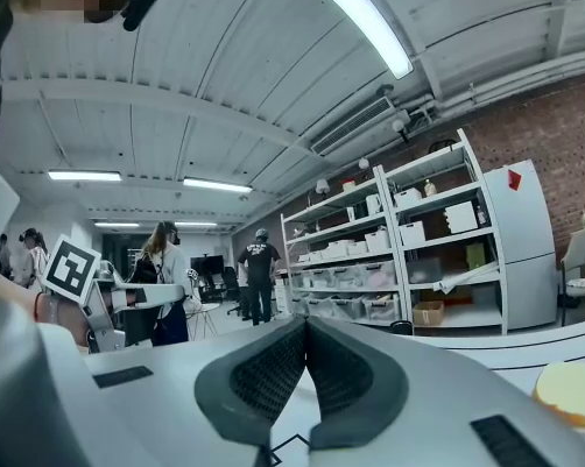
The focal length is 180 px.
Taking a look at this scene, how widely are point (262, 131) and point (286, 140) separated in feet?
1.219

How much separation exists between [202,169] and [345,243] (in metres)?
2.769

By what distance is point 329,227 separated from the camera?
3153 millimetres

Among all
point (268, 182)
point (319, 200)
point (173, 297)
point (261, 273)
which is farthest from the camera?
point (268, 182)

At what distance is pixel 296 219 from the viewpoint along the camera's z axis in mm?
3153

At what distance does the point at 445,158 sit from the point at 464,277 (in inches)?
48.59

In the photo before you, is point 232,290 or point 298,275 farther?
point 232,290

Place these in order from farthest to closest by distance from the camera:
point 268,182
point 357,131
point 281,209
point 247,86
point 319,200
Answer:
point 281,209
point 268,182
point 319,200
point 357,131
point 247,86

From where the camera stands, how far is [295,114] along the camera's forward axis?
2026 mm

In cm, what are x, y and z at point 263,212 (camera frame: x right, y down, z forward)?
(-83.2, -60.6, 505.8)

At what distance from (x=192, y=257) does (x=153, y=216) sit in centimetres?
195.8

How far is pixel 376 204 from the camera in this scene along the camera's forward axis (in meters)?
1.939

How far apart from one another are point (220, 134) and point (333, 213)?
7.244ft

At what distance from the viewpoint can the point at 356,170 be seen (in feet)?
9.021

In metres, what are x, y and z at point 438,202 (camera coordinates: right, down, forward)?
(1.506, -0.326, 1.456)

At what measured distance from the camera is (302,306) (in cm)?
268.7

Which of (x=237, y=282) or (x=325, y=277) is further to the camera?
(x=237, y=282)

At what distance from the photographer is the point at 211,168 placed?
2941 millimetres

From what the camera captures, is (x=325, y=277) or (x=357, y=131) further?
(x=325, y=277)

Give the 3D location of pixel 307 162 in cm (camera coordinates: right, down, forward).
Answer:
(26.6, -135.2, 318.1)

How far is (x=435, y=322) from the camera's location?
128.4 cm

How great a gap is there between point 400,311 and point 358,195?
1.552 meters

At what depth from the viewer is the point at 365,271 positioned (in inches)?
76.39
